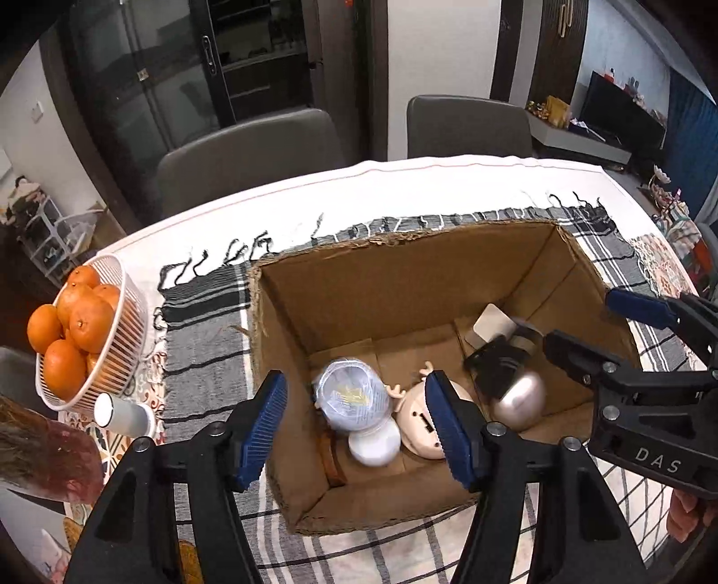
Q1. Find the depth of the surface at (249, 529).
[a] 188 mm
[b] 87 mm
[c] 128 mm
A1. a

Q2. Find the depth of the surface at (409, 168).
[a] 465 mm
[b] 303 mm
A2. a

Q3. Find the depth of the surface at (443, 366).
[a] 265 mm
[b] 579 mm
[c] 179 mm
[d] 392 mm
A3. a

Q4. Find the depth of the surface at (464, 463).
[a] 99 mm
[b] 229 mm
[c] 151 mm
[d] 66 mm
A4. d

Q5. Find the depth of the surface at (490, 214).
[a] 222 mm
[b] 1196 mm
[c] 390 mm
[d] 683 mm
A5. c

Q6. Find the depth of the surface at (388, 269).
[a] 634 mm
[b] 184 mm
[c] 342 mm
A6. b

Q7. What's the spatial distance between the surface at (409, 168) and the surface at (249, 529)?
[a] 585 mm
[b] 272 mm
A7. a

